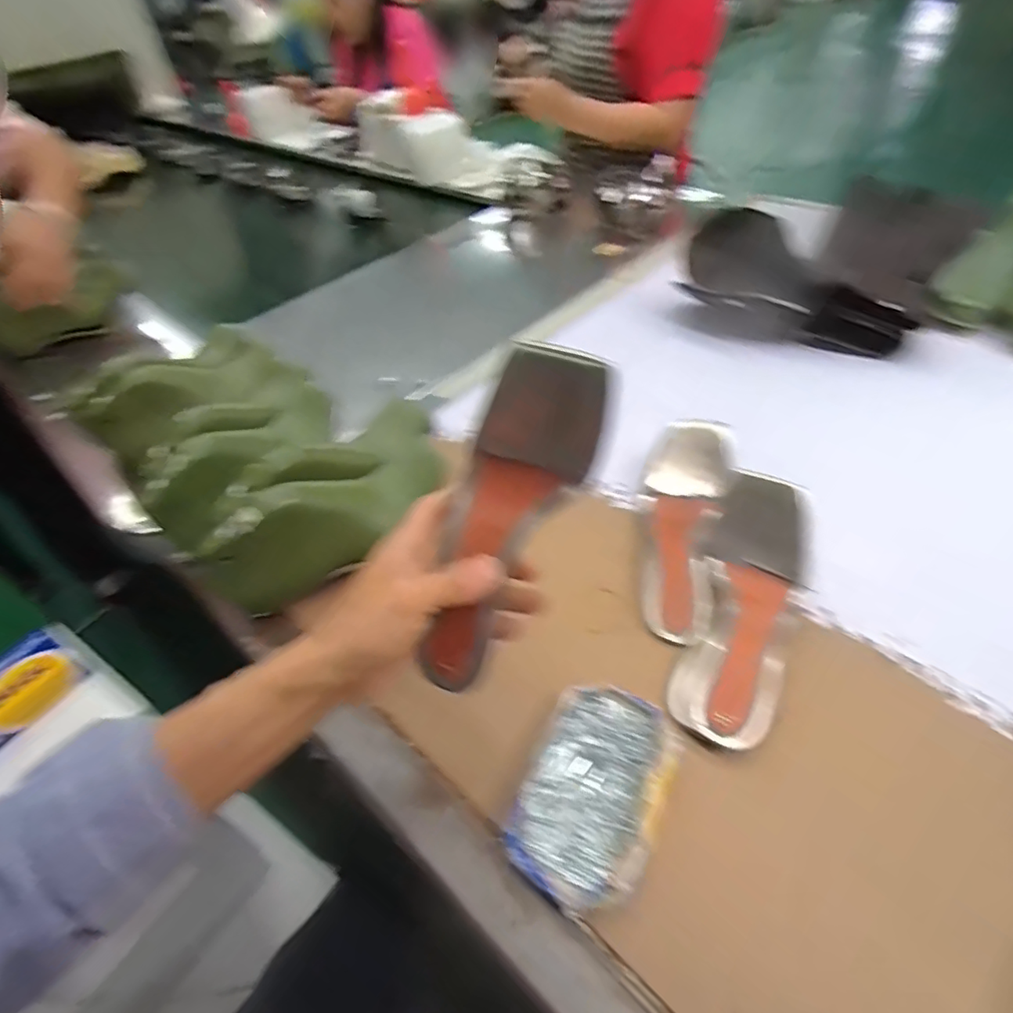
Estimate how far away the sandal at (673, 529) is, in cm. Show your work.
Edge pixels: (697, 421), (662, 640)
True span ≈ 19.5 cm
Apparent span = √((697 − 662)² + (640 − 421)²) = 222 px
Focal length ≈ 560 px
Distance = focal length × true span / apparent span = 560 × 19.5 / 222 = 49.2 cm
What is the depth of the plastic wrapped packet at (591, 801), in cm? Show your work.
Edge pixels: (636, 696), (552, 901)
True span ≈ 14.2 cm
Apparent span = √((636 − 552)² + (901 − 696)²) = 222 px
Distance = focal length × true span / apparent span = 560 × 14.2 / 222 = 35.8 cm
